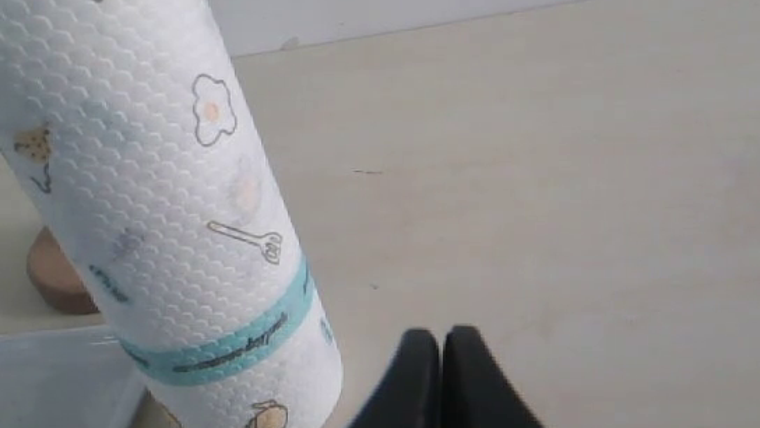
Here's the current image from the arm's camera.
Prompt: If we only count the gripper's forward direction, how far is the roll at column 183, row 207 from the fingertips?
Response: 0.121 m.

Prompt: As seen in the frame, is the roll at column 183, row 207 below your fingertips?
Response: No.

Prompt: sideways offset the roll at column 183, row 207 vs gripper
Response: Left 0.088 m.

